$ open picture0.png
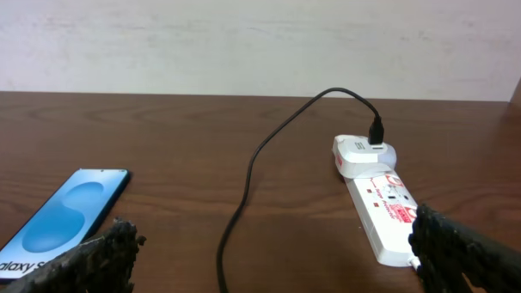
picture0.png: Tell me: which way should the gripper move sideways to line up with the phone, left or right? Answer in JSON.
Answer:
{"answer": "left"}
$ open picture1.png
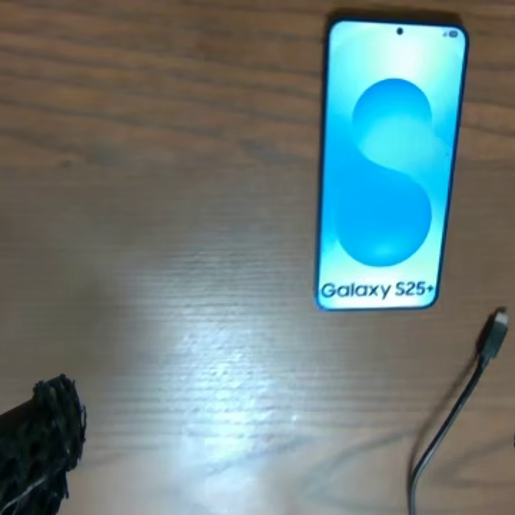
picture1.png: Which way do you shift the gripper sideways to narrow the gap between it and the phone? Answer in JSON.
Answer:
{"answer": "right"}
